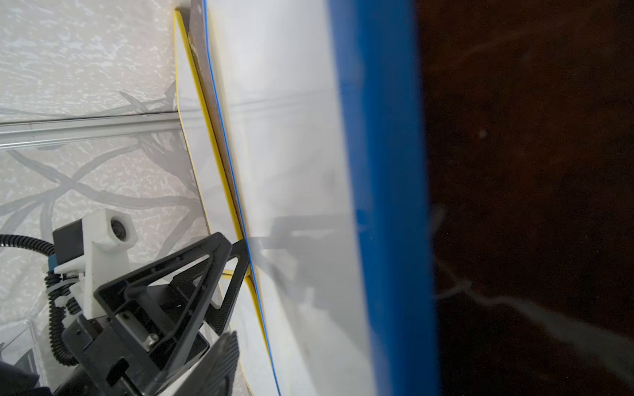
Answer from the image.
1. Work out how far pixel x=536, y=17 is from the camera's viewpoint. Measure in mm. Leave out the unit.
44
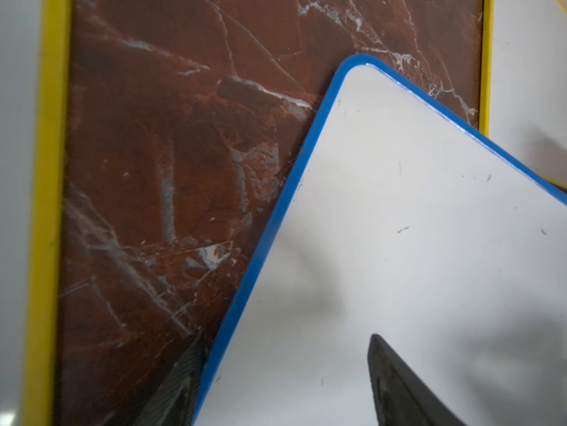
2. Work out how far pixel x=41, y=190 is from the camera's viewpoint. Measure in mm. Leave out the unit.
73
